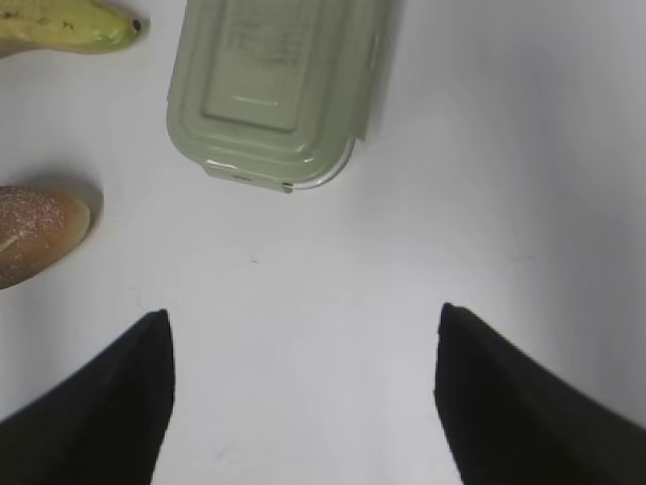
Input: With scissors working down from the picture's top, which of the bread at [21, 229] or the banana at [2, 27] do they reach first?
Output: the banana
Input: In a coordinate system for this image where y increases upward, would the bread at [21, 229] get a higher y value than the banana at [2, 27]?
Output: no
